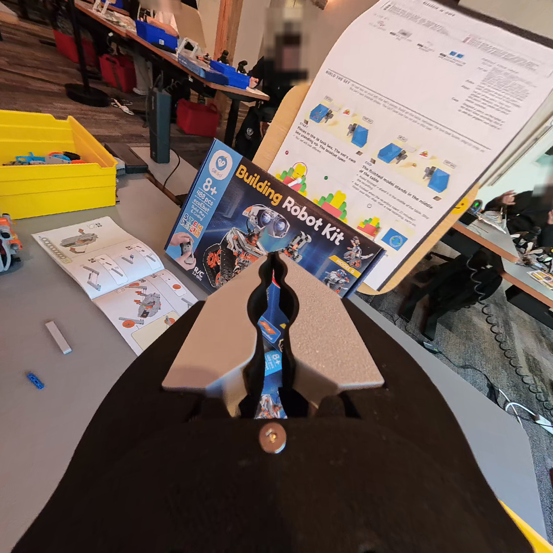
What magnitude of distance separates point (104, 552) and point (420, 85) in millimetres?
478

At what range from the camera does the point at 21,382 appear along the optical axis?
26.8 cm

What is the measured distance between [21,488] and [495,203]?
2.484 meters

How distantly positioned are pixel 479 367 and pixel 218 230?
2102mm

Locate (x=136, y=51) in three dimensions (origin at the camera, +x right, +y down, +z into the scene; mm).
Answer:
(-1363, -2196, 2266)

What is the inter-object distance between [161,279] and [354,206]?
1.171 ft

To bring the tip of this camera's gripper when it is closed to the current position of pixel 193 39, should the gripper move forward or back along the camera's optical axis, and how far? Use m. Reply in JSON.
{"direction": "forward", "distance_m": 1.848}

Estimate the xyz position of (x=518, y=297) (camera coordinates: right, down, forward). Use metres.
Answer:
(1.315, 0.112, 1.260)

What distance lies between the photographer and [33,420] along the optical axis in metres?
0.250

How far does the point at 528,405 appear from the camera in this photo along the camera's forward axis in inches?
60.87

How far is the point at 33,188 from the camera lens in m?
0.393

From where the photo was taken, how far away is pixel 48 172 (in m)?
0.392

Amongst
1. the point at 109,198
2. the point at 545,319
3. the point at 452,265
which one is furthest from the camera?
the point at 452,265

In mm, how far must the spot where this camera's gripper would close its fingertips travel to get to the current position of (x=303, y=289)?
56

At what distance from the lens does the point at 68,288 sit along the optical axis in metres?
0.360

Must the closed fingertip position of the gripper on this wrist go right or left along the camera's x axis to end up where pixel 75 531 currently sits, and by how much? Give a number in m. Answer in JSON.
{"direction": "left", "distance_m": 0.032}

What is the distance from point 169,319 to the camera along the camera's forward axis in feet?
1.238

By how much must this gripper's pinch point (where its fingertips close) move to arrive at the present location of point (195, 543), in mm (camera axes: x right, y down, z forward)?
(-11, 56, -116)

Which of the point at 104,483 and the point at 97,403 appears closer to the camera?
the point at 104,483

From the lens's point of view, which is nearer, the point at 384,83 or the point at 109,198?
the point at 384,83

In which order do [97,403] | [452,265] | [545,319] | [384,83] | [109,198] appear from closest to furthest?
[97,403]
[384,83]
[109,198]
[545,319]
[452,265]

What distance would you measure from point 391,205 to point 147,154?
736 mm

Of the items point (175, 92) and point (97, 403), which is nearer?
point (97, 403)

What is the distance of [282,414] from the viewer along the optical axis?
0.336 m

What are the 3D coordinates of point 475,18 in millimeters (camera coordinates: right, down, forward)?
(297, -387, 347)

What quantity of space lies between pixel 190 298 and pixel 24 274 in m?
0.240

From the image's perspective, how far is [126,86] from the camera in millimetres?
3017
